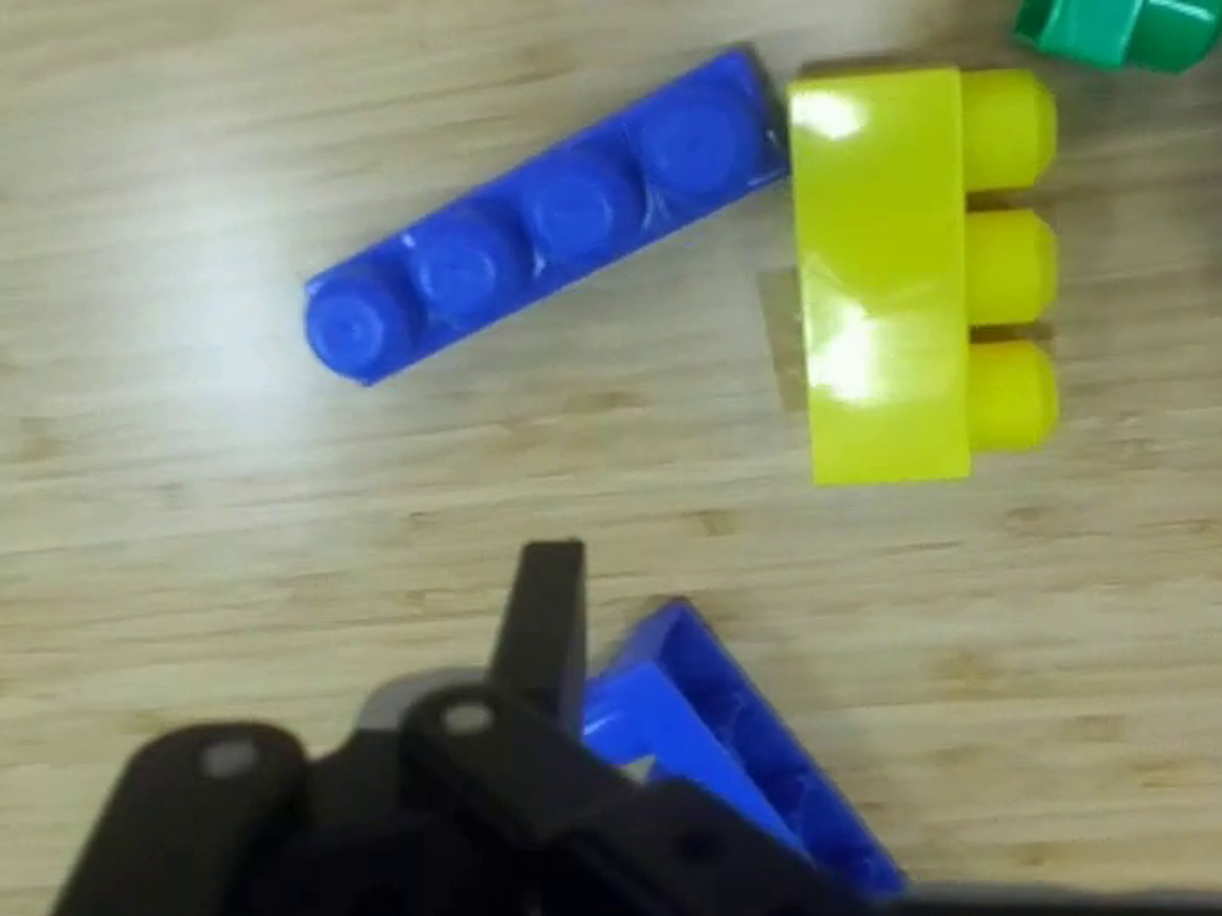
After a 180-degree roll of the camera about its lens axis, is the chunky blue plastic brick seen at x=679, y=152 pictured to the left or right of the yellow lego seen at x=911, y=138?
right
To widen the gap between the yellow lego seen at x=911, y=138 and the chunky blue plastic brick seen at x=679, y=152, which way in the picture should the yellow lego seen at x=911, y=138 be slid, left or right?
right
